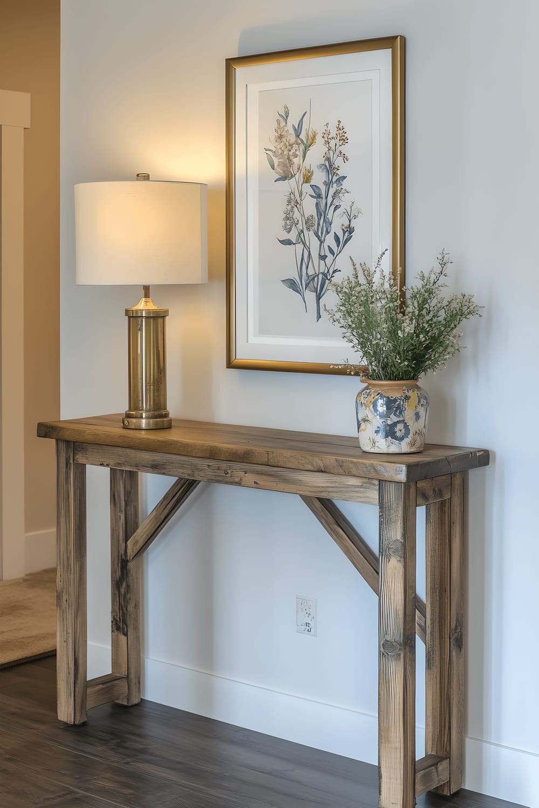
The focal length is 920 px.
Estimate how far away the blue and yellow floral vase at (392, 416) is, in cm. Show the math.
Edges: (390, 380), (390, 454)
Physical span ≈ 17.4 cm
Span in pixels = 454 - 380 = 74 px
Depth = focal length · physical span / span in pixels = 920 · 17.4 / 74 = 216.3 cm
